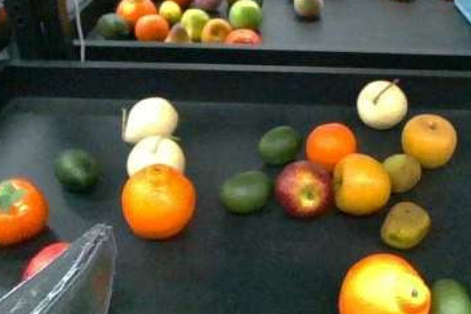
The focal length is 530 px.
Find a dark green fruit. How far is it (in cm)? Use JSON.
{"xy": [75, 166], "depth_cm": 76.9}
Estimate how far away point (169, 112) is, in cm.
90.1
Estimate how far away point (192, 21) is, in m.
1.33
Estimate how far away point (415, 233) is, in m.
0.68
